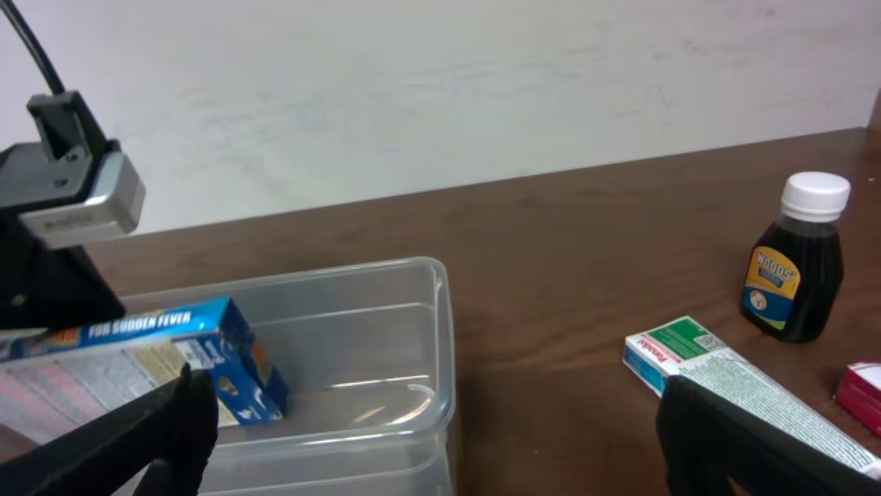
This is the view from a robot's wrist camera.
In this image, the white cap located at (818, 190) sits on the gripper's right.
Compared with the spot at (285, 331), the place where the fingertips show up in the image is lower.
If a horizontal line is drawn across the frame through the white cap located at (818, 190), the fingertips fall below it.
